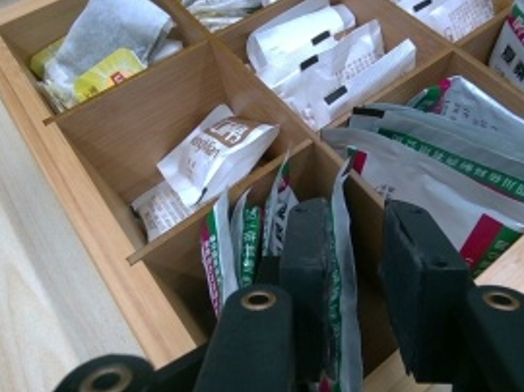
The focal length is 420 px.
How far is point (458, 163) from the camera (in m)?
0.144
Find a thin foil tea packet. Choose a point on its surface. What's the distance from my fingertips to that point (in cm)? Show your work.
Where the fingertips would meet: pixel (350, 230), depth ≈ 11.2 cm
Thin foil tea packet: pixel (216, 156), depth ≈ 16.4 cm
Ahead = object depth - fingertip depth = 16.4 - 11.2 = 5.2 cm
Right of the fingertips ≈ -4.8 cm
Down from the fingertips ≈ -2.6 cm
Distance = √(ahead² + right² + down²) = √(5.2² + (-4.8)² + (-2.6)²) = 7.5 cm
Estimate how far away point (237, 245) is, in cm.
12.2
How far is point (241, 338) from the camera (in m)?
0.059
